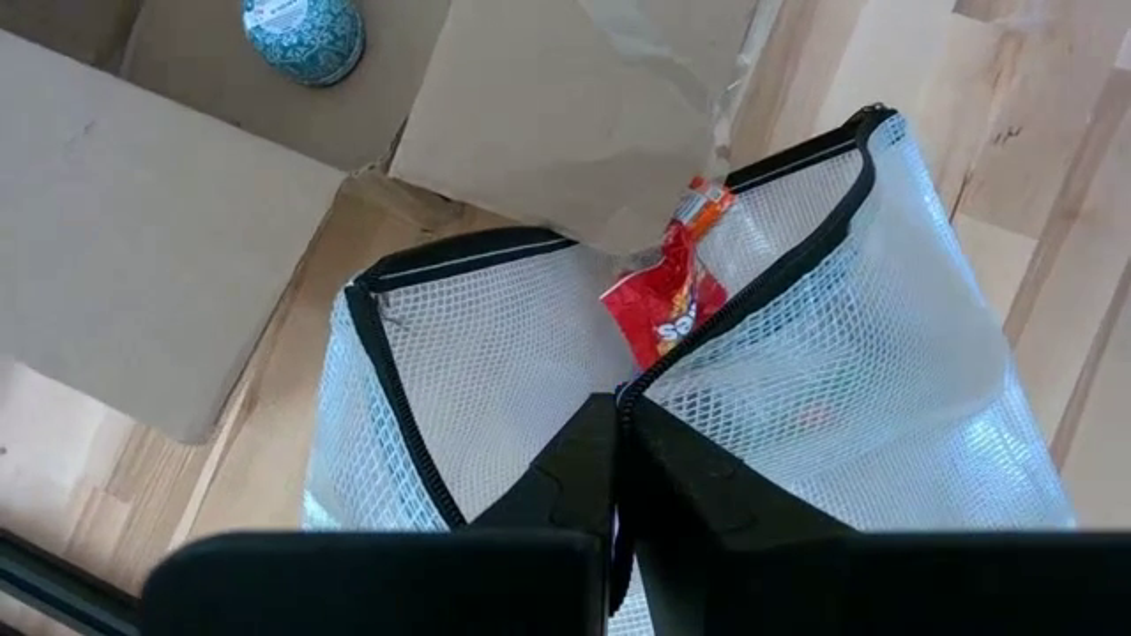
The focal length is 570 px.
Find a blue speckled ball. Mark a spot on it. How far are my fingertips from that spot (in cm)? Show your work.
Where the fingertips would meet: pixel (623, 423), depth ~ 11.0 cm
Blue speckled ball: pixel (304, 32), depth ~ 32.2 cm
Ahead = object depth - fingertip depth = 32.2 - 11.0 = 21.2 cm
Right of the fingertips ~ -16.1 cm
Down from the fingertips ~ -18.4 cm
Straight-line distance = sqrt(ahead**2 + right**2 + down**2) = sqrt(21.2**2 + (-16.1)**2 + (-18.4)**2) = 32.4 cm
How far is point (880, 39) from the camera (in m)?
0.323
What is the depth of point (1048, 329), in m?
0.306
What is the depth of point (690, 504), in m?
0.065
